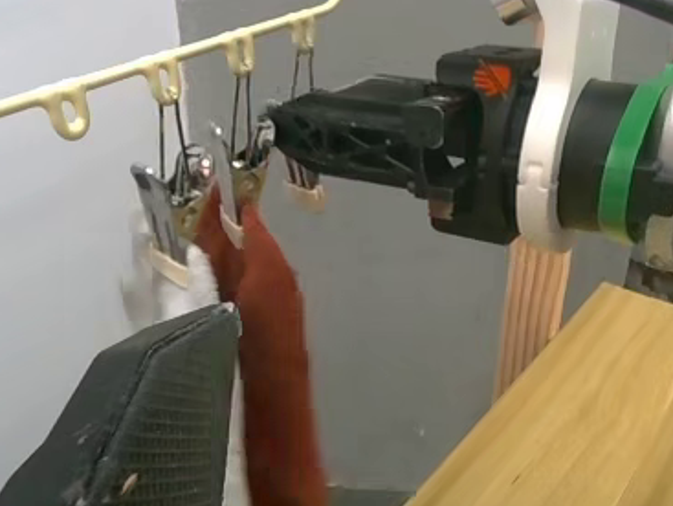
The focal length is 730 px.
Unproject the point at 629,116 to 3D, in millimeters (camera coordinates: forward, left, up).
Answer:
(199, -83, 39)

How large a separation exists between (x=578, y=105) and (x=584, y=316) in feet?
1.368

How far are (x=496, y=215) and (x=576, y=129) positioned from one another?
3.7 cm

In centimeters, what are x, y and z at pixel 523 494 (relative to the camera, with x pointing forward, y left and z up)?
(42.6, -11.2, -14.4)

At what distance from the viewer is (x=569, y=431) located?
0.474m

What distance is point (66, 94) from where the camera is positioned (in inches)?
8.64

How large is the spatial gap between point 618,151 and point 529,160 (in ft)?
0.085

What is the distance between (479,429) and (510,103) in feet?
1.020

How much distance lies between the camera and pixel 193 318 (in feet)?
0.335

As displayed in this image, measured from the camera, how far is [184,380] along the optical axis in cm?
8.8

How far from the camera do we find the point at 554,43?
0.669 ft

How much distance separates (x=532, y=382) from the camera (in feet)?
1.708

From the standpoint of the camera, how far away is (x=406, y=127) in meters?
0.215

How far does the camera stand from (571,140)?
0.676 ft

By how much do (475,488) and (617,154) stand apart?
11.32 inches

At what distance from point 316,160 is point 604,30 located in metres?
0.099

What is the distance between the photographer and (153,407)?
0.259ft

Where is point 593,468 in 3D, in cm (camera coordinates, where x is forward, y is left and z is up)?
(44.4, -16.2, -13.6)
